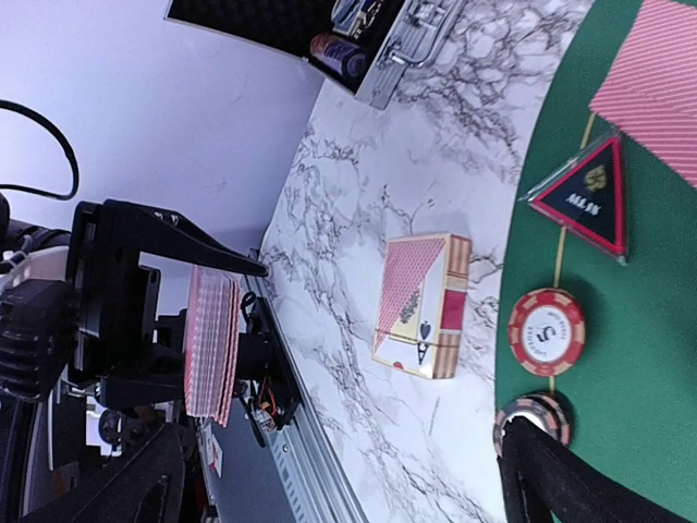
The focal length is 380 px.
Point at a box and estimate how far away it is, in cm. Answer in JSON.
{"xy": [427, 267], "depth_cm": 23.3}
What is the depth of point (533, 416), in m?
0.158
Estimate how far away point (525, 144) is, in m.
0.201
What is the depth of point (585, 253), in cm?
15.9
